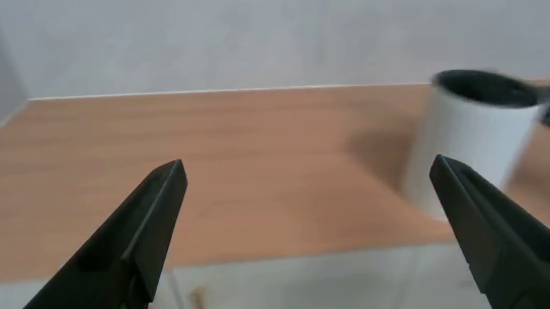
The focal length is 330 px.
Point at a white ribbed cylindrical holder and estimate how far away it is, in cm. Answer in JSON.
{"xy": [485, 108], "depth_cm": 40.0}
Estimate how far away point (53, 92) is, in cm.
85.9
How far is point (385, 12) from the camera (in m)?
0.846
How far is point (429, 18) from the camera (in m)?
0.873
